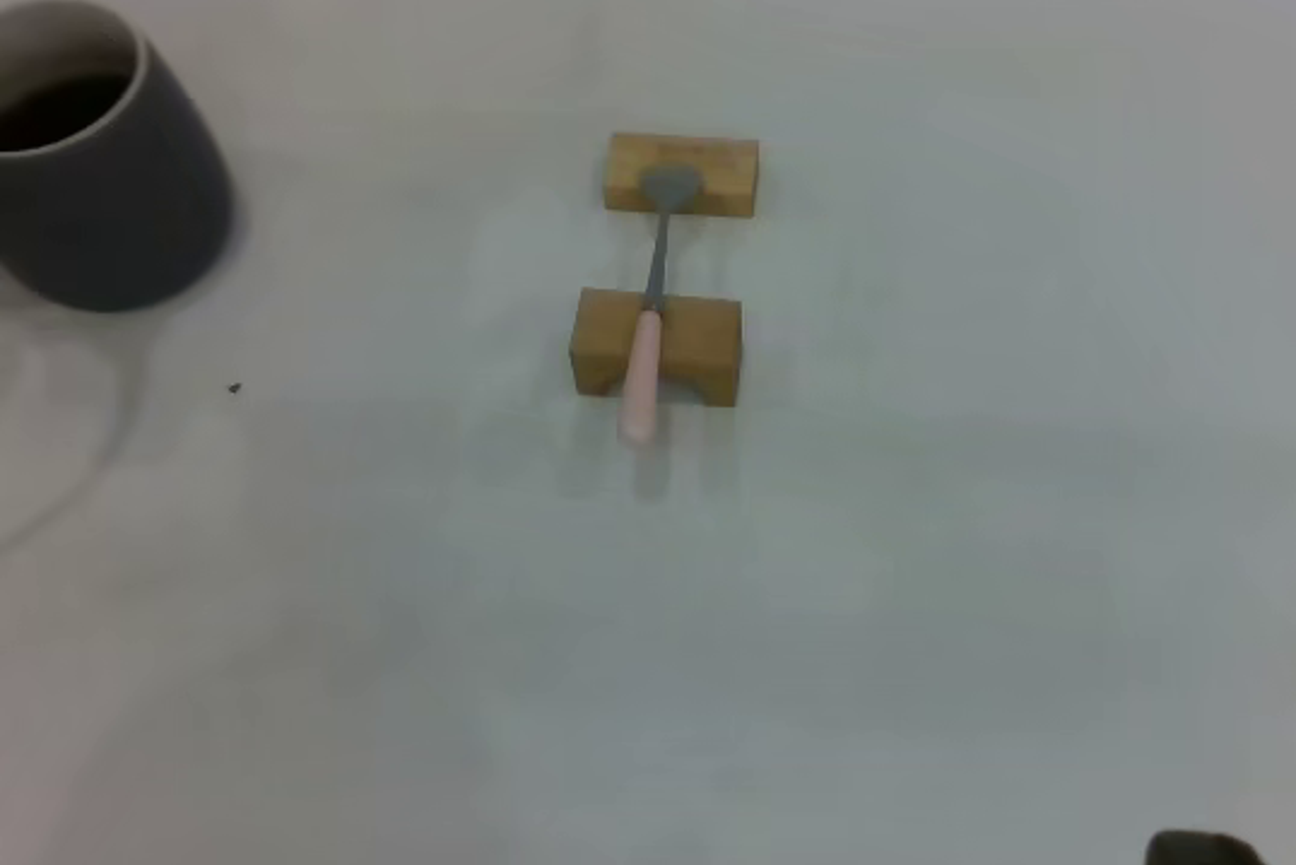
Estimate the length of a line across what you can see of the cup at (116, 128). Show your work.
Physical size ~ 10.4 cm
Edge pixels: (116, 15), (116, 309)
Size in the image = 309 - 15 = 294 px
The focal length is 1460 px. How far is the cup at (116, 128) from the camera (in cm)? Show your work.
Depth = focal length * physical size / size in the image = 1460 * 10.4 / 294 = 51.6 cm
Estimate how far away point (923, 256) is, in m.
0.59
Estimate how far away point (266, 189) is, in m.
0.60
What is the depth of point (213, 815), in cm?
46.8
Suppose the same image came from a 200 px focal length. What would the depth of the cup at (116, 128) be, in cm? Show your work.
Depth = focal length * physical size / size in the image = 200 * 10.4 / 294 = 7.1 cm
